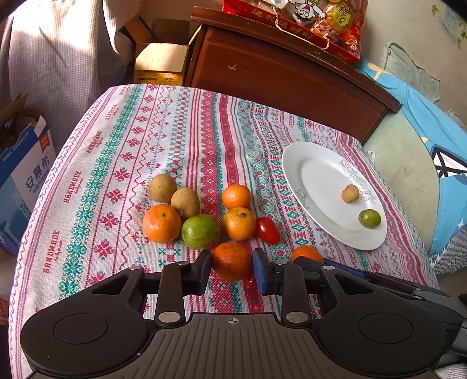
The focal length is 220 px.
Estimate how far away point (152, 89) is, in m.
0.313
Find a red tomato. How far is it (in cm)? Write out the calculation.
Pixel: (267, 230)
Edge pixels: (261, 239), (273, 222)
Apparent size = √((273 - 261)² + (239 - 222)²) = 21 px
Real size ≈ 2.1 cm
Distance from the camera = focal length × real size / apparent size = 220 × 2.1 / 21 = 22.0 cm
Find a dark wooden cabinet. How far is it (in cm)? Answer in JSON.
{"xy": [277, 73], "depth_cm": 34.8}
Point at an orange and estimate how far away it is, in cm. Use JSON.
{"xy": [232, 266], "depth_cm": 13.8}
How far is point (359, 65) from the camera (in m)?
0.505
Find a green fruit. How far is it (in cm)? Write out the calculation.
Pixel: (199, 232)
Edge pixels: (181, 236), (219, 227)
Apparent size = √((219 - 181)² + (236 - 227)²) = 39 px
Real size ≈ 3.2 cm
Distance from the camera = focal length × real size / apparent size = 220 × 3.2 / 39 = 18.1 cm
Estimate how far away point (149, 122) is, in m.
0.275
